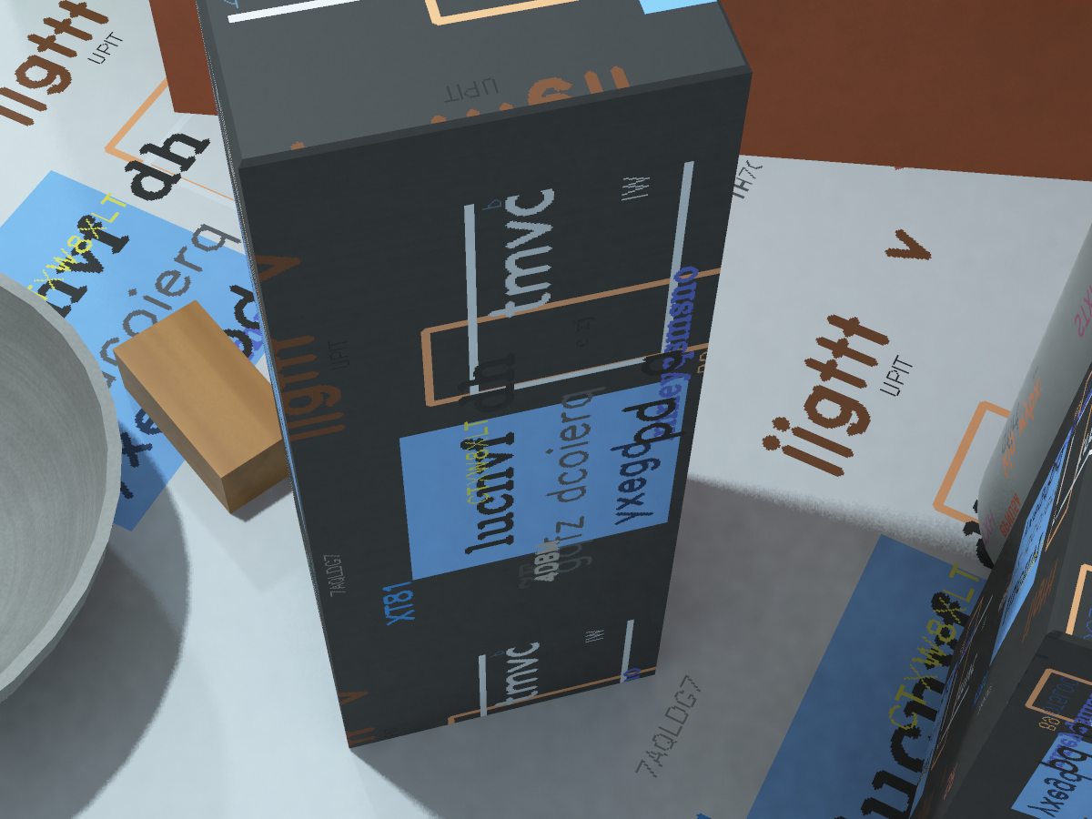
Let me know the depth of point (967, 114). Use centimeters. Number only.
46.4
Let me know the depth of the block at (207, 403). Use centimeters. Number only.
41.8
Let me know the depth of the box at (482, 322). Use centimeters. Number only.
27.1
